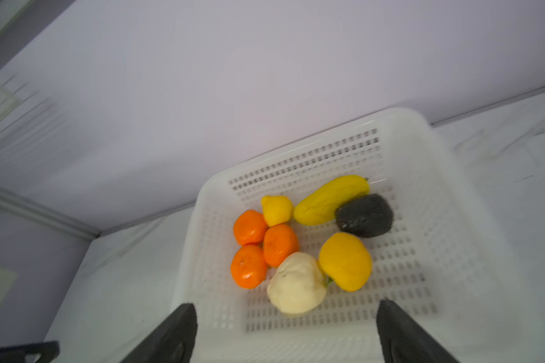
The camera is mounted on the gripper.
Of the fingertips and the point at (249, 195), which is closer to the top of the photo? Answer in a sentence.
The point at (249, 195) is closer to the top edge than the fingertips.

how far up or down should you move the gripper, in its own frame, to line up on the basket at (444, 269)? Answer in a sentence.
The TCP, moving up or down in the end effector's frame to center on the basket at (444, 269), needs to go 0.100 meters down.

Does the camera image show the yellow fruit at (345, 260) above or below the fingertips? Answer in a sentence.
In the camera image, the yellow fruit at (345, 260) is above the fingertips.

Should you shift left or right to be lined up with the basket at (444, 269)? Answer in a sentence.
For alignment with the basket at (444, 269), the direction of travel is right.

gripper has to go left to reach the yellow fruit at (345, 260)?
No.

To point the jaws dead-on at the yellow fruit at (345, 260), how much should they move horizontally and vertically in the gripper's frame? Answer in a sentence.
The in-plane displacement from the gripper axis to the yellow fruit at (345, 260) amounts to 0.074 meters to the right and 0.100 meters down.

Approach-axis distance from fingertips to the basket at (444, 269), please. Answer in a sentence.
In the gripper's forward direction, the gap from the tips to the basket at (444, 269) measures 0.117 meters.

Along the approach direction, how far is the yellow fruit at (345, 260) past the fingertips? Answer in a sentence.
The yellow fruit at (345, 260) lies ahead of the gripper tips, along the gripper axis, by 0.131 meters.

